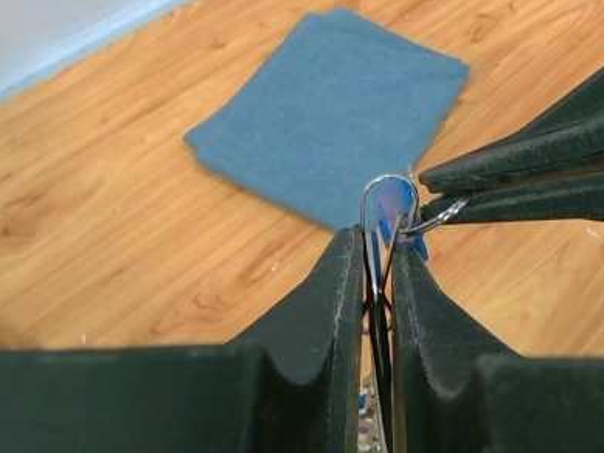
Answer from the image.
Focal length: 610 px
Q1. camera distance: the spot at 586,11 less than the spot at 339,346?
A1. Nope.

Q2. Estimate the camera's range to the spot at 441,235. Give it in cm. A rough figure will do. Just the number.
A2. 54

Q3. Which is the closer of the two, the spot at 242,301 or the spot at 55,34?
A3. spot at 242,301

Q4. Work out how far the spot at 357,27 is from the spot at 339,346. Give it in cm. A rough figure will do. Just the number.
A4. 62

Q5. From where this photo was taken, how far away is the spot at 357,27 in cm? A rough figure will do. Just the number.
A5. 66

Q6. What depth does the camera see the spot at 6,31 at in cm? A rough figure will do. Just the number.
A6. 66

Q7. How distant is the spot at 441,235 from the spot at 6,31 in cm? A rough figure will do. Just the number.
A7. 50

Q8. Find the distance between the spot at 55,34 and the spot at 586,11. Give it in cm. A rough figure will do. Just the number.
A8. 61

